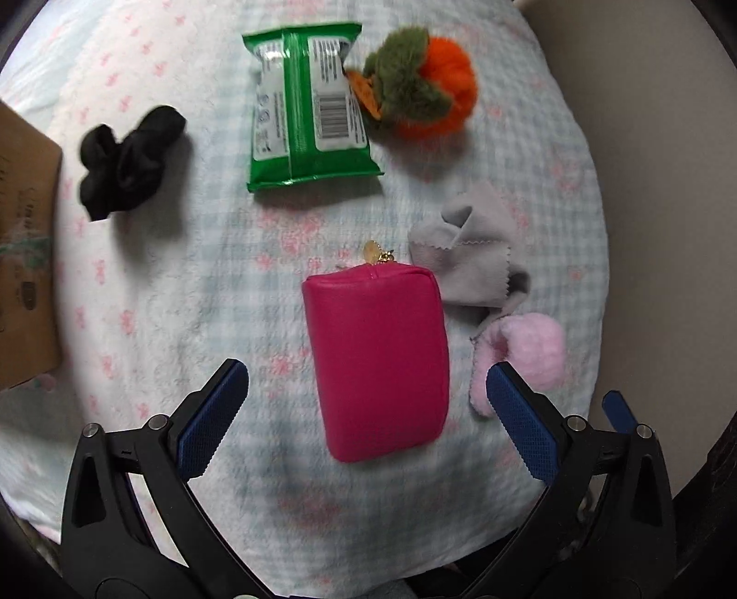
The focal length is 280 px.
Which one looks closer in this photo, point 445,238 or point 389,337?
point 389,337

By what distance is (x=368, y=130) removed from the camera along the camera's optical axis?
155mm

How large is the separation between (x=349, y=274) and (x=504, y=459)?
205mm

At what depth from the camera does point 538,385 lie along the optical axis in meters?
0.13

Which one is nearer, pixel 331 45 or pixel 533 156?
pixel 331 45

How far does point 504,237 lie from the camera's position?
13.8cm

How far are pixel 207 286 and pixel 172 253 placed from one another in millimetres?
29

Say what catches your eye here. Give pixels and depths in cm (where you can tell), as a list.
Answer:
- grey cloth [470, 249]: 14.1 cm
- cardboard box [23, 258]
- hot-pink zip pouch [378, 360]: 11.9 cm
- green wipes pack [309, 106]: 12.2 cm
- orange plush pumpkin [424, 88]: 12.0 cm
- black scrunchie [125, 157]

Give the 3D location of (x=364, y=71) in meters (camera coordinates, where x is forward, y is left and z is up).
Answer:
(0.132, 0.003, 0.124)

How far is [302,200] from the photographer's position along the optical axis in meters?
0.15

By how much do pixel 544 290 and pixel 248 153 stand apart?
23.2 centimetres

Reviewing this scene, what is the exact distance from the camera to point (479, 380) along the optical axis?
0.17 m

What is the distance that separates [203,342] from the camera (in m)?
0.13

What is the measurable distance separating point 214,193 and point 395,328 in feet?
0.39

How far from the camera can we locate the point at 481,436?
17.8cm

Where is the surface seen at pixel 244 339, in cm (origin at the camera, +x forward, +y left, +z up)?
(14.0, 6.7, -3.0)

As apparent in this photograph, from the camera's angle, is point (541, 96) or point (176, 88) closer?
point (176, 88)

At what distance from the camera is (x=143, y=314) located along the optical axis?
0.12 meters
